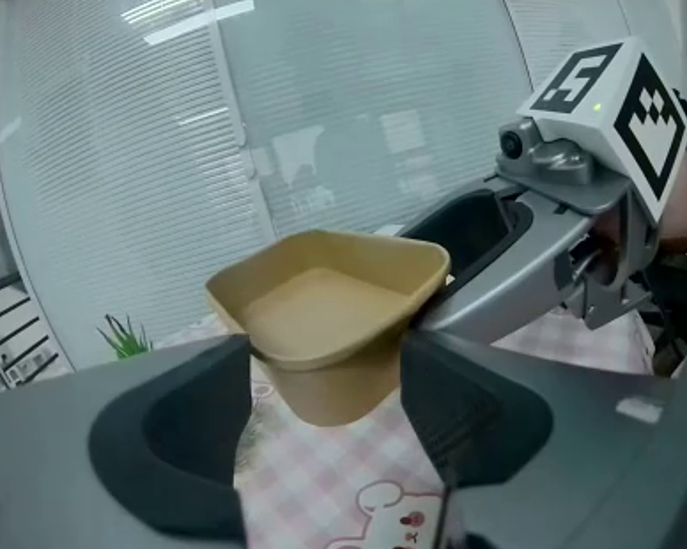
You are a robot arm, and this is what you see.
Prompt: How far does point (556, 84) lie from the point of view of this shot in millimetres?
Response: 110

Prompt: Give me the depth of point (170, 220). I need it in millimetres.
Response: 769

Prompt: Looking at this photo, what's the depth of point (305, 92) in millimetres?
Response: 674

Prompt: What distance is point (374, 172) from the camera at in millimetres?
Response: 800

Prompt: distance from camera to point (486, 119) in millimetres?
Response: 783

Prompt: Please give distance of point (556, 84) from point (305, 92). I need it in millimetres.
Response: 756

